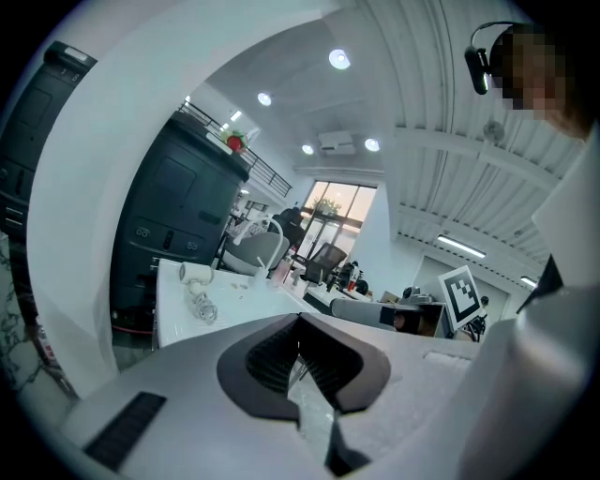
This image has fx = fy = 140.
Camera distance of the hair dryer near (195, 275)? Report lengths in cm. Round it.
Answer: I'd estimate 43 cm.
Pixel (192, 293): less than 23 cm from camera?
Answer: no
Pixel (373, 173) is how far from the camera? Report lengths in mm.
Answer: Its depth is about 5010 mm.
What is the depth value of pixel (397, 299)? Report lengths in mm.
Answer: 3267 mm from the camera.
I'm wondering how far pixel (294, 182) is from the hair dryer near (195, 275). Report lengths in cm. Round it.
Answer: 784 cm
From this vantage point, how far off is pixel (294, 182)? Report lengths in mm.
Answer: Maybe 7515 mm.
